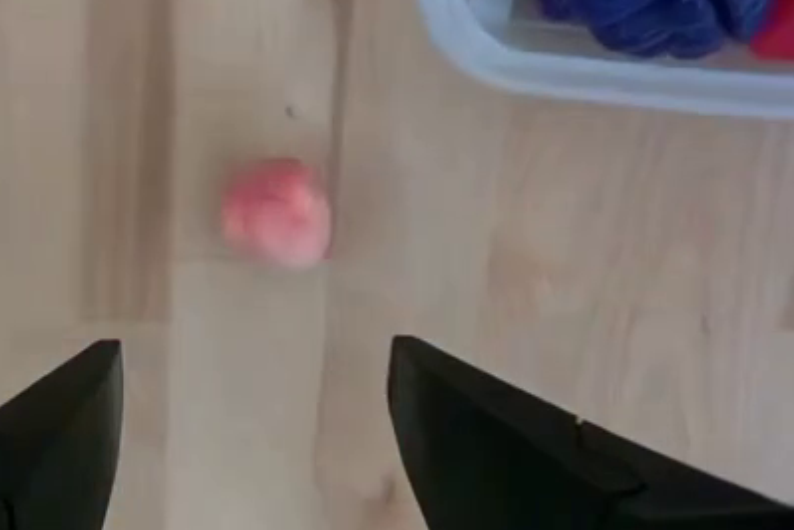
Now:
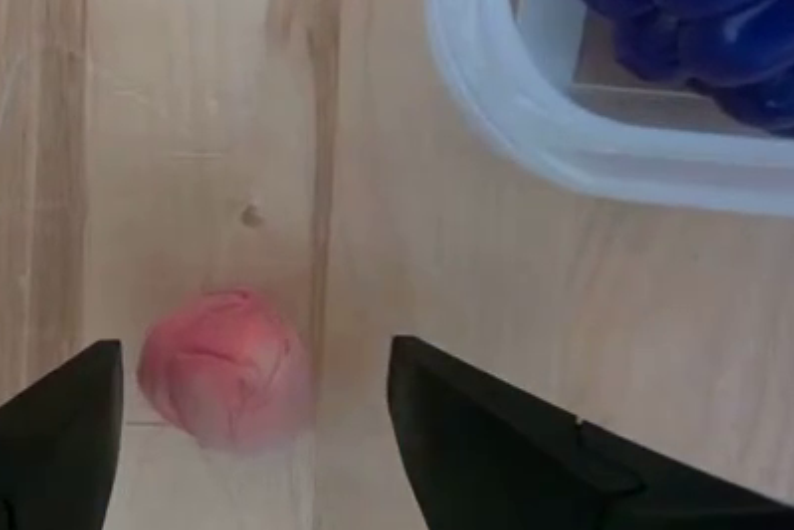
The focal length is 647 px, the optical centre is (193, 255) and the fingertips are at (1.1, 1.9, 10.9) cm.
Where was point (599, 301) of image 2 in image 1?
[521, 170]
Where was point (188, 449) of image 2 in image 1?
[250, 270]
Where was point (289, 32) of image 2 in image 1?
out of view
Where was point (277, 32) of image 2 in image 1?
out of view
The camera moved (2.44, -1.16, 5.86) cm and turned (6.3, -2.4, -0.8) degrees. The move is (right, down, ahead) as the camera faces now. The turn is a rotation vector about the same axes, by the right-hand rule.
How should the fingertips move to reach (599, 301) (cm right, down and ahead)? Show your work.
In image 1: (521, 170)
Lens distortion: small
Corrected for the turn = (521, 170) rotated by (-6.3, 2.4, 0.8) degrees = (554, 245)
Parallax in y = 245 - 301 = -56 px
Pixels from centre = 245 - 255 = -10 px
Depth = (focal length × move down - pixels from centre × move ahead) / parallax = (647 × (-1.16) - (-10) × 5.86) / (-56) = (-750.52 - (-58.6)) / (-56) = -691.92 / (-56) = 12.4 cm
Right of the camera = (x - centre x) × depth / focal length = (599 - 193) × 12.4 / 647 = 7.8 cm
Down from the camera = (y - centre y) × depth / focal length = (301 - 255) × 12.4 / 647 = 0.9 cm
Offset = (right, down, depth) - fingertips = (7.8, 0.9, 12.4) - (1.1, 1.9, 10.9) = (6.7, -1.0, 1.5) cm
Between the fingers? no
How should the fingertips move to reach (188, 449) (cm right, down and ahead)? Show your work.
In image 1: (250, 270)
Lens distortion: small
Corrected for the turn = (250, 270) rotated by (-6.3, 2.4, 0.8) degrees = (277, 343)
Parallax in y = 343 - 449 = -106 px
Pixels from centre = 343 - 255 = 88 px
Depth = (focal length × move down - pixels from centre × move ahead) / parallax = (647 × (-1.16) - 88 × 5.86) / (-106) = (-750.52 - 515.68) / (-106) = -1266.2 / (-106) = 11.9 cm
Right of the camera = (x - centre x) × depth / focal length = (188 - 193) × 11.9 / 647 = -0.1 cm
Down from the camera = (y - centre y) × depth / focal length = (449 - 255) × 11.9 / 647 = 3.6 cm
Offset = (right, down, depth) - fingertips = (-0.1, 3.6, 11.9) - (1.1, 1.9, 10.9) = (-1.2, 1.7, 1.0) cm
Between the fingers? no
